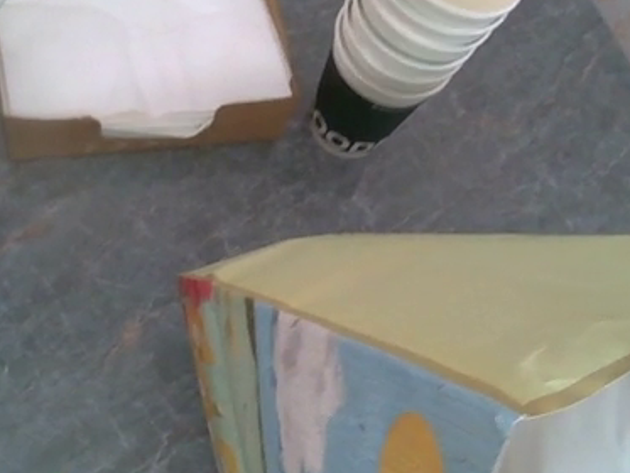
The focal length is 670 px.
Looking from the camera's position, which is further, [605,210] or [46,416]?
[605,210]

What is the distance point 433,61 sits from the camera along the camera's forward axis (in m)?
0.420

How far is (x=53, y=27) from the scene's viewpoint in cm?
46.2

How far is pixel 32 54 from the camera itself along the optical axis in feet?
1.465

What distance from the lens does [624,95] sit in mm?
680

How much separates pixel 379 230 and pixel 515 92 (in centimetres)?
21.4

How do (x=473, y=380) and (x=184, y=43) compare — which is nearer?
(x=473, y=380)

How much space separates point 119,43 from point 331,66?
0.154m

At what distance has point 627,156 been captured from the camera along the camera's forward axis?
25.51 inches

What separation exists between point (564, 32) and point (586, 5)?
0.177 feet

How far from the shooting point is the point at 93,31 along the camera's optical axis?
1.553 ft

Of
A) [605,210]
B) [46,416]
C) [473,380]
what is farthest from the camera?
[605,210]

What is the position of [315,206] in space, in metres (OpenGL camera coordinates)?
(-0.001, 0.023, -0.523)

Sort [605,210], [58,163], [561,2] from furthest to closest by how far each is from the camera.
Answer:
[561,2] > [605,210] > [58,163]

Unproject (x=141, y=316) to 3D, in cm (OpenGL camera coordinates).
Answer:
(-12.0, -5.5, -44.8)

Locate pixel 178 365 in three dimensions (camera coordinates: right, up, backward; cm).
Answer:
(-9.3, -8.8, -44.3)

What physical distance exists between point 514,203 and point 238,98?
259mm

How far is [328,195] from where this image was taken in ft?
1.743

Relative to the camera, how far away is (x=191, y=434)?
0.428 meters

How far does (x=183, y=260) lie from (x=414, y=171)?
8.39 inches

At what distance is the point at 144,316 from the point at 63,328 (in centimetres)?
5.4

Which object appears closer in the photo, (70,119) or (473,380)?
(473,380)

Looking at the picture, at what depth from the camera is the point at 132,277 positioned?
0.457 m
